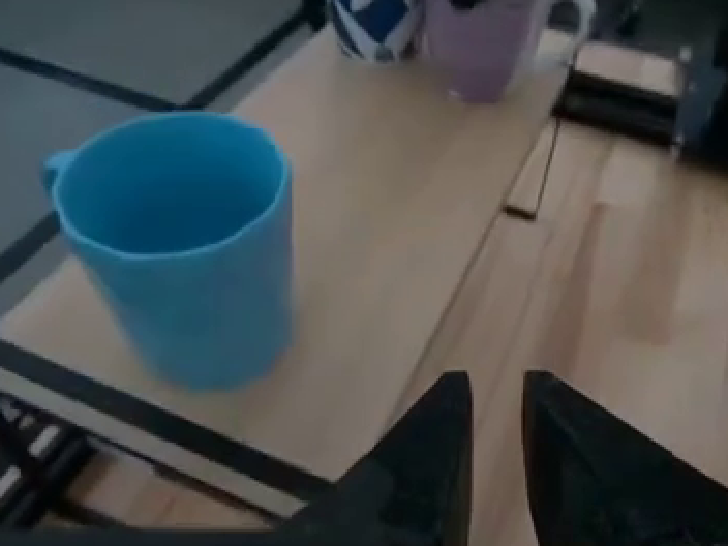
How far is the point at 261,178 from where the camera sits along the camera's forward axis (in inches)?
11.87

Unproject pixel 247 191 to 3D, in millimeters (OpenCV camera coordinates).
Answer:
(-52, -37, 314)

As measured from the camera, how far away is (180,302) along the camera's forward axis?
265mm

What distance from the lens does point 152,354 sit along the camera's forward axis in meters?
0.30

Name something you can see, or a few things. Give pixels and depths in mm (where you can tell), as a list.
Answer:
- lilac mug (491, 27): 425 mm
- blue mug (183, 243)

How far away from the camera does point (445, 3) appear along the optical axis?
1.418 ft

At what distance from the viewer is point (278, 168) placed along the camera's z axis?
0.28 metres

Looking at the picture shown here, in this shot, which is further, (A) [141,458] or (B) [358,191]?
(B) [358,191]

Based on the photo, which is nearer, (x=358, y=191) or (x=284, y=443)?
(x=284, y=443)

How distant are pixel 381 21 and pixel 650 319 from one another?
1.024 ft

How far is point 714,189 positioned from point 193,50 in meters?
2.17

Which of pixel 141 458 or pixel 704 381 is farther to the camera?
pixel 704 381

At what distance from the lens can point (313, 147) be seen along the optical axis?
44.1 cm

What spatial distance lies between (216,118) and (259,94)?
198mm

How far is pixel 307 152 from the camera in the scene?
438 millimetres

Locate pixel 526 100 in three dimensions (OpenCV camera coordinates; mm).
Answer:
(118, -125, 477)

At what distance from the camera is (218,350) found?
294 millimetres
